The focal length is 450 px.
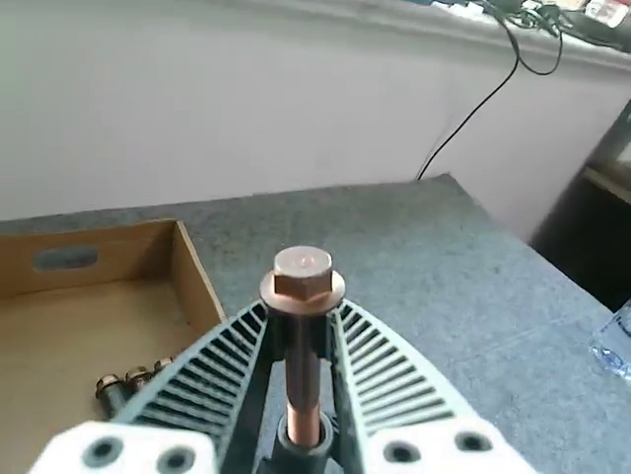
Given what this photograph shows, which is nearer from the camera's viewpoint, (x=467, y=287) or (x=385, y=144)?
(x=467, y=287)

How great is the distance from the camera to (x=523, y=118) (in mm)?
754

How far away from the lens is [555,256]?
1.232 metres

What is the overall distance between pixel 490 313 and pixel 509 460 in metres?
0.489

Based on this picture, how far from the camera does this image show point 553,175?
941mm

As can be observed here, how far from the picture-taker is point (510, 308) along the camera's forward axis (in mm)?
538

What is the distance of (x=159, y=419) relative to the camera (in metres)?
0.081

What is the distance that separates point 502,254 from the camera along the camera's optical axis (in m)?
0.633

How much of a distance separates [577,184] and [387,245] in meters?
0.691

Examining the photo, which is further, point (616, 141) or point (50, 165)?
point (616, 141)

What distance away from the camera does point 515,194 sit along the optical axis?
0.912 m

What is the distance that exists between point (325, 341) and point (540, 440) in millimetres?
379

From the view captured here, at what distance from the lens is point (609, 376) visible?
19.31 inches

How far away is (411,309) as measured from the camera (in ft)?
1.600

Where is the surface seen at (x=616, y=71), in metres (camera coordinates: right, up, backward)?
(0.552, 0.287, -0.797)

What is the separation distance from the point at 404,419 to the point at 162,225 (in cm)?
33.1

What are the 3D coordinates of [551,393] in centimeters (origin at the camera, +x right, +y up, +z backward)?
(24.2, -16.0, -44.5)

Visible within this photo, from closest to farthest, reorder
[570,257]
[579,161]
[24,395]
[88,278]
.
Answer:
[24,395] → [88,278] → [579,161] → [570,257]

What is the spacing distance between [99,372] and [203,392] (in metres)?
0.278

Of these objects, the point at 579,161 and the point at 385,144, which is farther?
the point at 579,161

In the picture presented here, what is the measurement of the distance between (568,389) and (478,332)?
10.0 centimetres

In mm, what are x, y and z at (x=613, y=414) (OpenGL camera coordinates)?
(308, -184, -448)

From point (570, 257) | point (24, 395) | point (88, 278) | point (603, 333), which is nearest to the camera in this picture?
point (24, 395)
